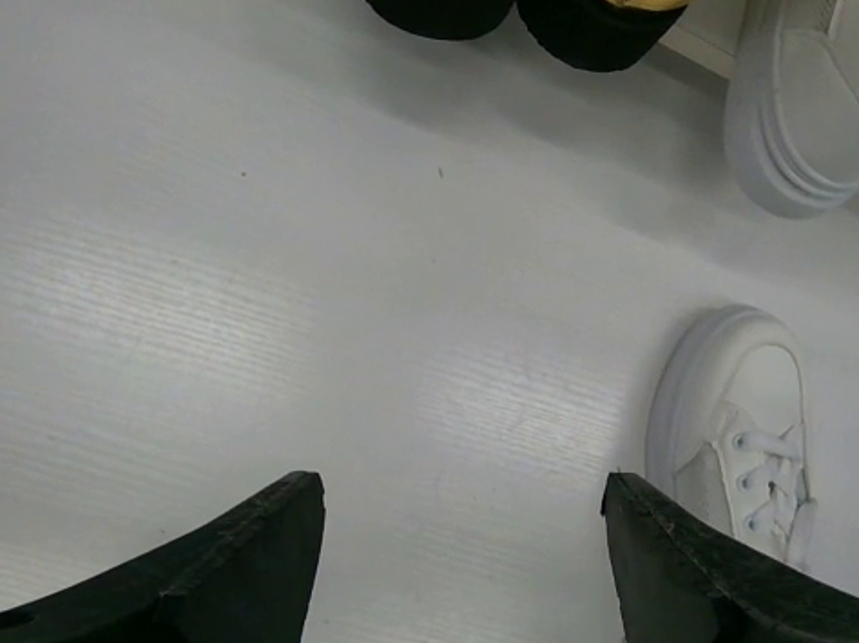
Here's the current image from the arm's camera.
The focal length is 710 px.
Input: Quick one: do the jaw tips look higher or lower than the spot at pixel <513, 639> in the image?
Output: In the image, the jaw tips appear higher than the spot at pixel <513, 639>.
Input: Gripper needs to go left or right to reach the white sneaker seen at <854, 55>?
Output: The white sneaker seen at <854, 55>? right.
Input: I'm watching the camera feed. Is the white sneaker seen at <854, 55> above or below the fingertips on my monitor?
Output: In the camera image, the white sneaker seen at <854, 55> is above the fingertips.
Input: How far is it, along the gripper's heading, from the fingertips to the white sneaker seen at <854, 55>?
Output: Approximately 7.6in.
